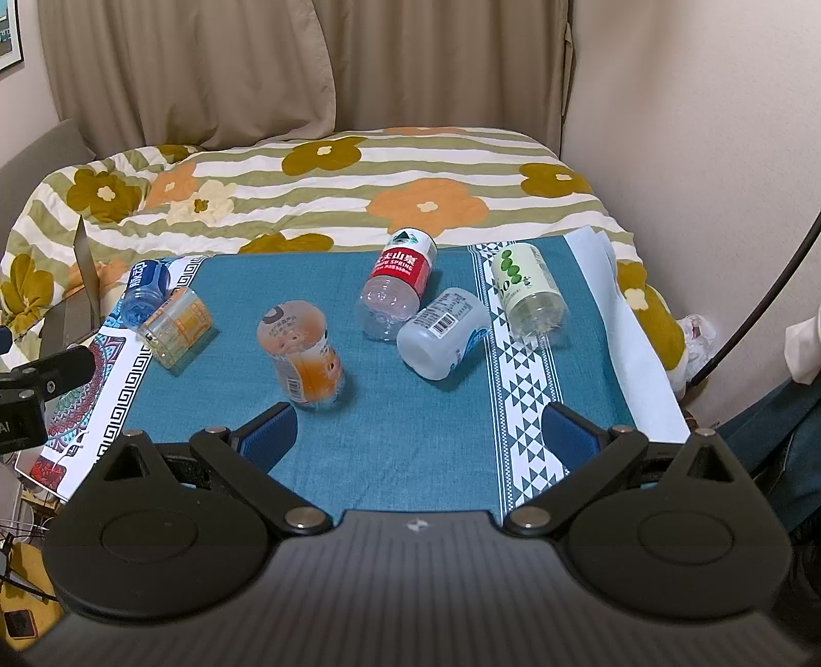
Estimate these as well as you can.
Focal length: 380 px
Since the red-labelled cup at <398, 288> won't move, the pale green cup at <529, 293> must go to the left in the image to meet it.
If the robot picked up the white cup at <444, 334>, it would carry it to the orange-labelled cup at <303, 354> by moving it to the left in the frame.
